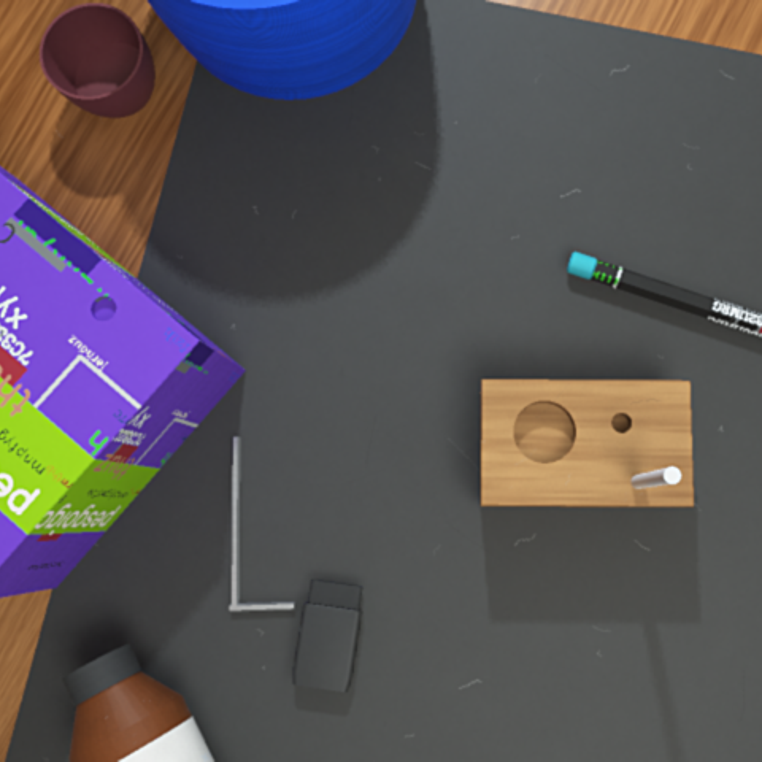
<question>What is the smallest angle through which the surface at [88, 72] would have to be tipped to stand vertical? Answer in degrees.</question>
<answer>~90°</answer>
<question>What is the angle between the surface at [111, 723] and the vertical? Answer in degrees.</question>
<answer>~57°</answer>
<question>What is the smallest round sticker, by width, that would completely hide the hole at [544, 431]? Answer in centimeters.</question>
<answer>~2.8 cm</answer>
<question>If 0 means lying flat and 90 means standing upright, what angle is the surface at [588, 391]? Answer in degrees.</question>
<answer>~0°</answer>
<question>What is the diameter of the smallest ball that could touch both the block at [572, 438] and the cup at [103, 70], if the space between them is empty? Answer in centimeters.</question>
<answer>~21.9 cm</answer>
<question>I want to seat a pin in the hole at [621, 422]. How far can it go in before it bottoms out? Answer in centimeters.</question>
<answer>~0.8 cm</answer>
